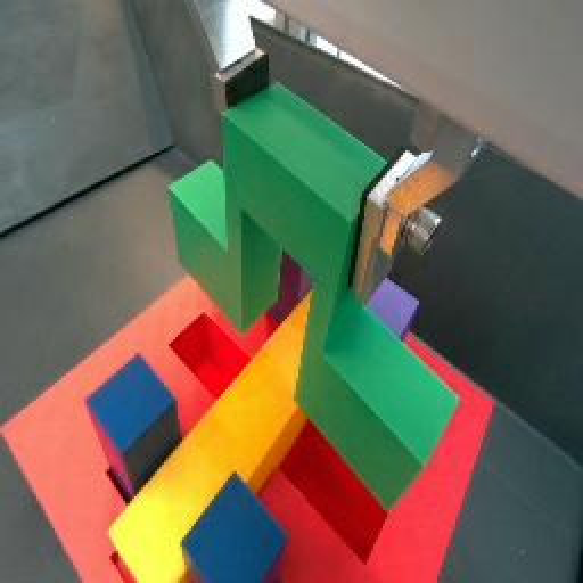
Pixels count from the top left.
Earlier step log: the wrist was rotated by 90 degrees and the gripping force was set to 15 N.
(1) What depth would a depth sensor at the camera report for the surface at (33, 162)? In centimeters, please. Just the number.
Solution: 39.1
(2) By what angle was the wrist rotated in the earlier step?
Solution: 90 degrees
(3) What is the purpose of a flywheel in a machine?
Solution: A flywheel stores rotational energy and helps to keep a machine's speed steady.
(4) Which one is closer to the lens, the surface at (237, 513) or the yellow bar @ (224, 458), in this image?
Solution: surface at (237, 513)
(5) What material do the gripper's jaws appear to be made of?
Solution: The gripper's jaws appear to be made mainly of metal.
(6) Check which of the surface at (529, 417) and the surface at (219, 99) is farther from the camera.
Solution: surface at (529, 417)
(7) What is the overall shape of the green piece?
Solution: An arch with outward-projecting feet
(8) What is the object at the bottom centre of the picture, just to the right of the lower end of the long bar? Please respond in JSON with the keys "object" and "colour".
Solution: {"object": "block", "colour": "blue"}
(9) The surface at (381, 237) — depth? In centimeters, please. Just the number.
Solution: 10.5
